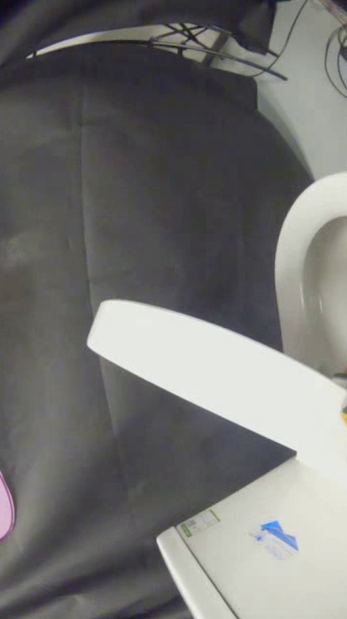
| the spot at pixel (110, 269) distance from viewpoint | 20.5 in. |
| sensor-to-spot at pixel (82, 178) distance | 19.9 in. |
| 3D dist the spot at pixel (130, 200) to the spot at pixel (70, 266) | 6.2 in. |
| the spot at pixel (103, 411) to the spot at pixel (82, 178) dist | 15.9 in. |
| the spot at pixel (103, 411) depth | 20.5 in. |
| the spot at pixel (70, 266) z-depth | 19.8 in. |
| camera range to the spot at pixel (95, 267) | 20.3 in. |
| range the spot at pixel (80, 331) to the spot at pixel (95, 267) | 4.2 in. |
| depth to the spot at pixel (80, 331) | 20.0 in. |
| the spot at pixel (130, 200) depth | 20.9 in. |
